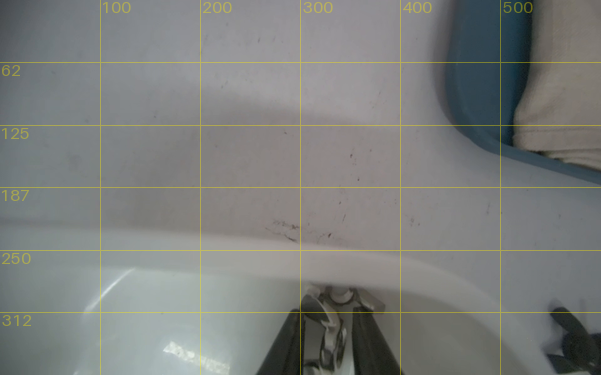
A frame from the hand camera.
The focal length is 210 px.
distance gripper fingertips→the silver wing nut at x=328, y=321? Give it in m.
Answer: 0.015 m
